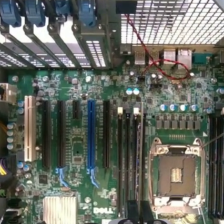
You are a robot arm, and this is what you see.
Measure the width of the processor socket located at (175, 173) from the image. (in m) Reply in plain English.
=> Width-wise, the processor socket located at (175, 173) comes in at 0.079 metres.
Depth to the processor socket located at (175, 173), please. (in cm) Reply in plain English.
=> The z-distance from the camera to the processor socket located at (175, 173) is 28.3 centimetres.
